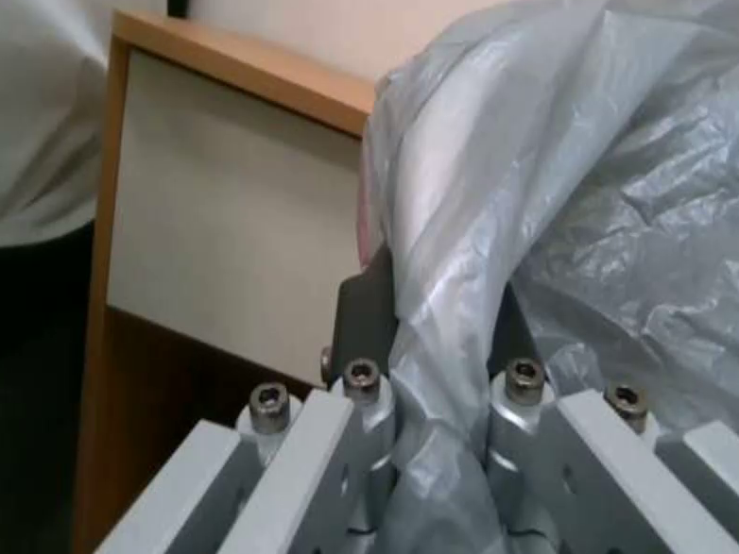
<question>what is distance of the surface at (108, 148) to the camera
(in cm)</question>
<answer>32.3 cm</answer>
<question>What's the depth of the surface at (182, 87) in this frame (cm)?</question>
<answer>30.9 cm</answer>
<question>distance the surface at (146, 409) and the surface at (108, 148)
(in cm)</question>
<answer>22.4 cm</answer>
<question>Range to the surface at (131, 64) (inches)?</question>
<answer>12.1 in</answer>
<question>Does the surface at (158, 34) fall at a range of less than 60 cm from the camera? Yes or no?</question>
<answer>yes</answer>
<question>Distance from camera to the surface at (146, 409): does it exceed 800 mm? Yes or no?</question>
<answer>no</answer>
